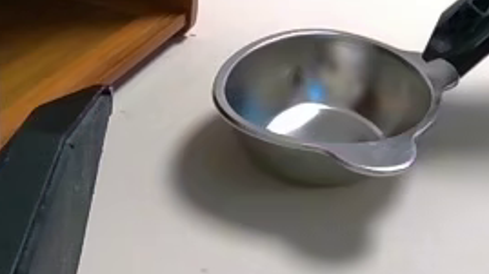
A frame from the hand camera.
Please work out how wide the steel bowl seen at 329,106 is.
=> 0.112 m
